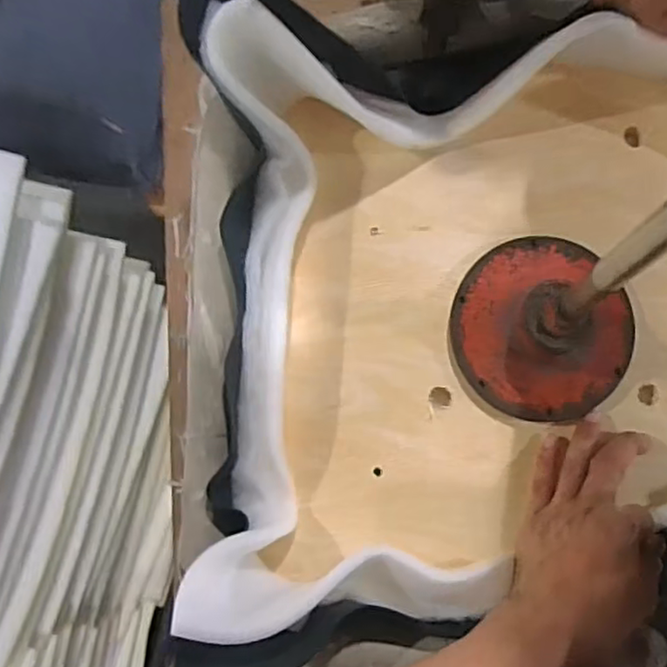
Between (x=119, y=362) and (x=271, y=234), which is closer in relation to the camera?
(x=271, y=234)

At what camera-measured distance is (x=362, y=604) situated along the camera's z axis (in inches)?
16.75

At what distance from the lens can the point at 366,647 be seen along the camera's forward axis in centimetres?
43.8

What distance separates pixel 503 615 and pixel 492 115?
0.383 m

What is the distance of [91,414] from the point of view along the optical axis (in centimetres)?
93.6

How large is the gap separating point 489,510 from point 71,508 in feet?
2.201

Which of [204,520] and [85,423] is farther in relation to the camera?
[85,423]

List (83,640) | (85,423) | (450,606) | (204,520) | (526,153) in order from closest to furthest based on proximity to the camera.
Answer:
1. (450,606)
2. (204,520)
3. (526,153)
4. (85,423)
5. (83,640)

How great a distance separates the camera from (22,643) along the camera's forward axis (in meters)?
0.856

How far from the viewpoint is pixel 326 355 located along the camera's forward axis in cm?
50.9

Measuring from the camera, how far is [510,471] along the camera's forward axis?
0.477 meters

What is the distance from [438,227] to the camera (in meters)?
0.518

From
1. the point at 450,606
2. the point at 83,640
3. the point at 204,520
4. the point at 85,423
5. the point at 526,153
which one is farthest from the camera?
the point at 83,640

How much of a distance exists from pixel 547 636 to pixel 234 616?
0.199 metres

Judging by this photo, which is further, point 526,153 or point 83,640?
point 83,640

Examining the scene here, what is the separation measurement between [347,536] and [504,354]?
0.185 meters

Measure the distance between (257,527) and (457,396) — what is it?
0.179 metres

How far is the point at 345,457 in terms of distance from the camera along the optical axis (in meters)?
0.488

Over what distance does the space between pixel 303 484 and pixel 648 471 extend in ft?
0.900

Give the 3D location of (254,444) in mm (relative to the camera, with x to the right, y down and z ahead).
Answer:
(-56, 82, 474)

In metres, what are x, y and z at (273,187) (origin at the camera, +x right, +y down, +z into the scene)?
(-0.042, -0.107, 0.506)

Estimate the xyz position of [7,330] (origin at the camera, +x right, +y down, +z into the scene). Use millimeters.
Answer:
(-325, 2, 716)

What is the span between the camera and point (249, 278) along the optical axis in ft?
1.632
